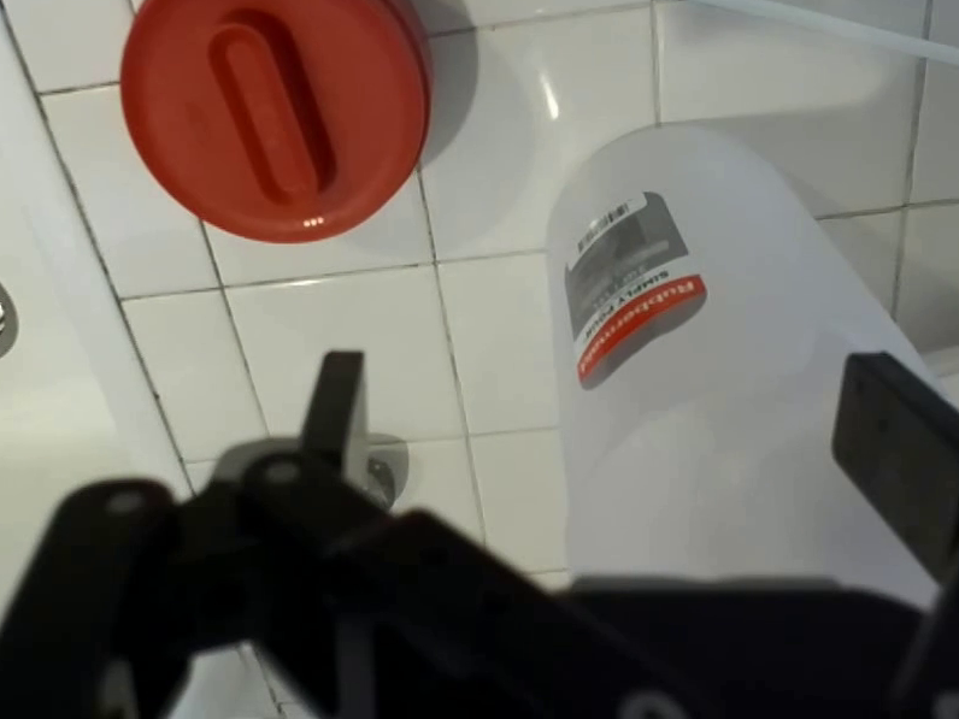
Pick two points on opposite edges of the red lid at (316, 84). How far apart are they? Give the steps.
Actual span ≈ 11.8 cm
Edges: (119, 84), (430, 84)
Apparent span = 430 - 119 = 311 px
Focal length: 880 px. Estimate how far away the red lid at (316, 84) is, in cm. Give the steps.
Distance from the camera = focal length * actual span / apparent span = 880 * 11.8 / 311 = 33.4 cm
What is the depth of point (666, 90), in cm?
38.8
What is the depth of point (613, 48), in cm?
38.0
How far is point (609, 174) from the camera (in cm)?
36.8
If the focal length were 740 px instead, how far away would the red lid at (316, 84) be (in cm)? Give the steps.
Distance from the camera = focal length * actual span / apparent span = 740 * 11.8 / 311 = 28.1 cm
